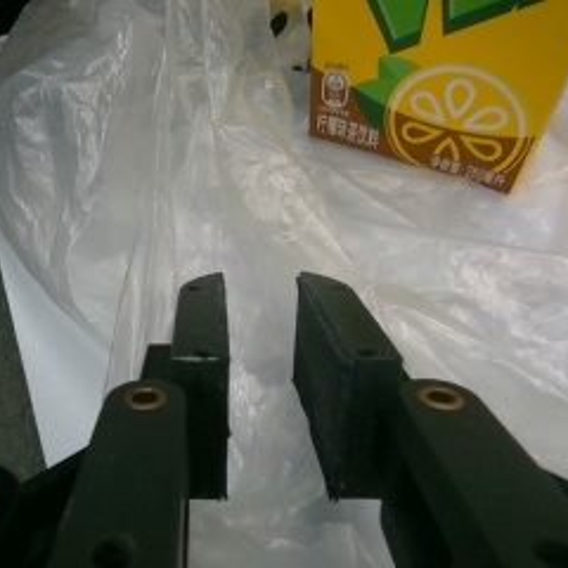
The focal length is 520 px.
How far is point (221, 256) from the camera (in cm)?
12.5
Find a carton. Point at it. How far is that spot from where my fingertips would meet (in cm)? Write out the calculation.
Where the fingertips would meet: pixel (257, 313), depth ≈ 11.2 cm
Carton: pixel (450, 81), depth ≈ 12.9 cm
Ahead = object depth − fingertip depth = 12.9 − 11.2 = 1.7 cm
Right of the fingertips ≈ 5.0 cm
Down from the fingertips ≈ -5.7 cm
Total distance = √(ahead² + right² + down²) = √(1.7² + 5.0² + (-5.7)²) = 7.8 cm
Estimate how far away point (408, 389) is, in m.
0.071
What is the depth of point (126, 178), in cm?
14.2
